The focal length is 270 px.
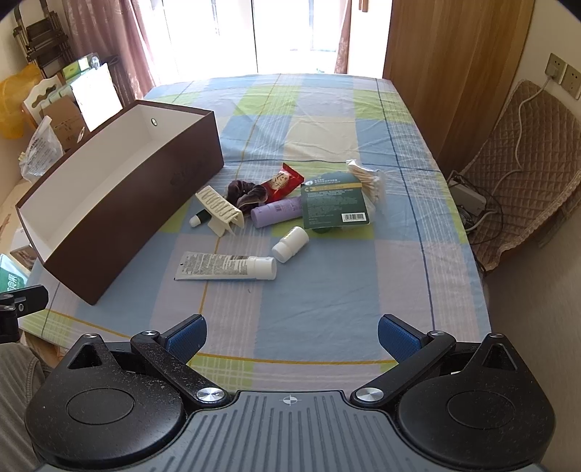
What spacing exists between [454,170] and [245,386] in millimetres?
1045

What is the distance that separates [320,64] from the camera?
5.425ft

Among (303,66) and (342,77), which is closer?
(342,77)

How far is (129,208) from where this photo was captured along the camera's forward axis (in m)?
0.33

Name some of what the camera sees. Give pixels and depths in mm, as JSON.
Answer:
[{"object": "white tube", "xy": [225, 267], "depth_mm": 340}]

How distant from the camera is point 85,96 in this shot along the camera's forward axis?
34.81 inches

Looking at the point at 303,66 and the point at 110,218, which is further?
the point at 303,66

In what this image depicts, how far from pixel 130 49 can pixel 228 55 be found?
2.447 feet

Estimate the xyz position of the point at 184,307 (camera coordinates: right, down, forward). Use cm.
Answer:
(-13.9, 7.4, 33.3)

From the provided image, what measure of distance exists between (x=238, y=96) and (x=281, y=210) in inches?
18.32

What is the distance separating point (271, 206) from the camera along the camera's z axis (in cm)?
38.9

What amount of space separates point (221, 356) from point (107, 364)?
0.845 feet

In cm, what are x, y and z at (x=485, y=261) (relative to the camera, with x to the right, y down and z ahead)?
(64.9, 3.5, 73.2)

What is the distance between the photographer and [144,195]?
346 millimetres

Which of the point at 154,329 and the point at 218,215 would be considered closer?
the point at 154,329

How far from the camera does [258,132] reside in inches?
21.38

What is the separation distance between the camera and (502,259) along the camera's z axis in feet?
2.19

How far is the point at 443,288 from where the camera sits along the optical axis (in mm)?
333
